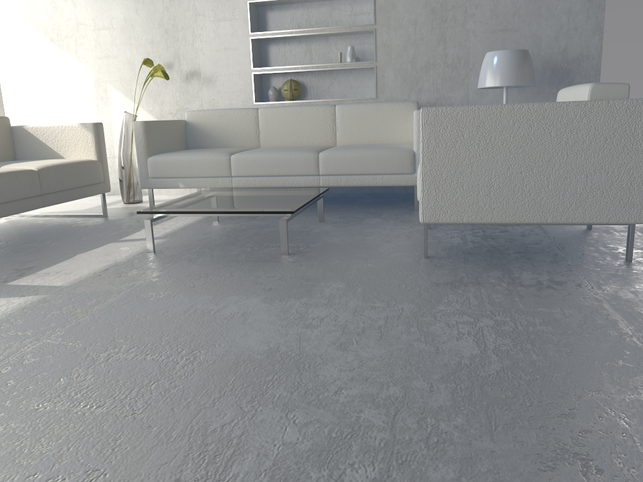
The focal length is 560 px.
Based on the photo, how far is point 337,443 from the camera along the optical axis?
1.00 m

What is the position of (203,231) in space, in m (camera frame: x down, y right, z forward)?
(-0.05, -0.63, 2.96)

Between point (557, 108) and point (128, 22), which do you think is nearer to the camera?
point (557, 108)

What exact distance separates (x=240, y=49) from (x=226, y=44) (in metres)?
0.12

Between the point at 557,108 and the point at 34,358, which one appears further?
the point at 557,108

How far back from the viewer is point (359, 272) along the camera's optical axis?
208 centimetres

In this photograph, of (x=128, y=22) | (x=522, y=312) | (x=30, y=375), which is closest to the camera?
(x=30, y=375)

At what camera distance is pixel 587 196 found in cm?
201

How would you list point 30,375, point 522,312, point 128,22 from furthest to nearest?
point 128,22 → point 522,312 → point 30,375

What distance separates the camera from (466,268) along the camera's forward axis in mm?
2084

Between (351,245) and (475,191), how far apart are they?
2.13 ft

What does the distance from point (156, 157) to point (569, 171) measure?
255cm

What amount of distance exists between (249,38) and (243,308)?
296 cm

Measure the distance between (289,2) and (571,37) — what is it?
2010mm

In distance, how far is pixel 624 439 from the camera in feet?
3.22

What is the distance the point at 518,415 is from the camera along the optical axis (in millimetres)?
1071

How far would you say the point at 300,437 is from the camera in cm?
102

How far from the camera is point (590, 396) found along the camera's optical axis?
3.70ft

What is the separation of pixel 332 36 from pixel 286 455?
3776mm

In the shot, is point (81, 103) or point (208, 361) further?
point (81, 103)

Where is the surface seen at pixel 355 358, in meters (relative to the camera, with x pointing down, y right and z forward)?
(0.28, 0.08, 1.35)

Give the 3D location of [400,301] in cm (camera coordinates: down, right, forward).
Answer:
(19, 25, 174)

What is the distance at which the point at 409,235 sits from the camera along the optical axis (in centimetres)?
268
